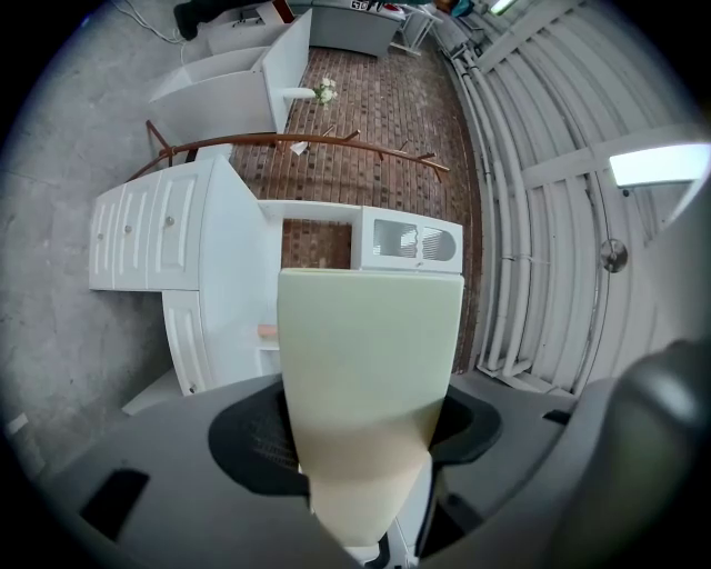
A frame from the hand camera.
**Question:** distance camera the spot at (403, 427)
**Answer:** 0.070m

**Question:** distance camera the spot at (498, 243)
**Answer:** 1.264m

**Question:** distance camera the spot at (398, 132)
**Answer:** 1.117m

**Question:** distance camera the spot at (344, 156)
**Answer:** 1.050m

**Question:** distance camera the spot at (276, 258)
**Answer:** 0.943m

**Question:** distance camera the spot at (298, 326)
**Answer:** 0.064m

